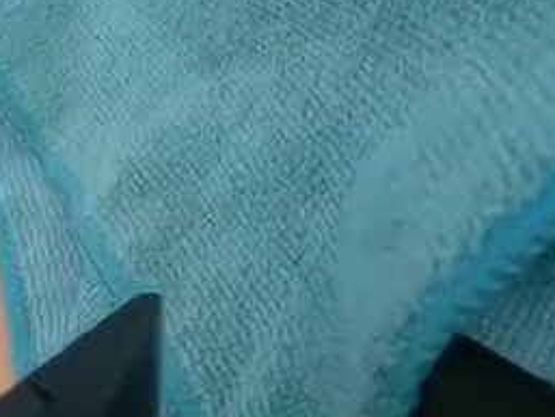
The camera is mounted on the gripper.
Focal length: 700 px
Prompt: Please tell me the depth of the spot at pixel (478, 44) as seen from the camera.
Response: 0.106 m

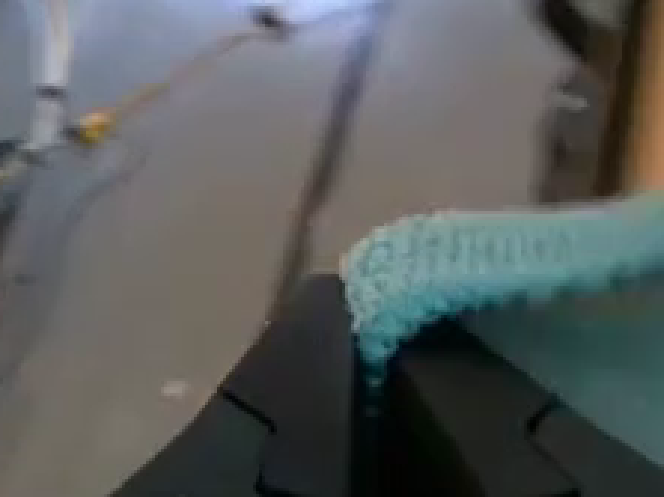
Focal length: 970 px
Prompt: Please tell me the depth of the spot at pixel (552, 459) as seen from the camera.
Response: 0.067 m

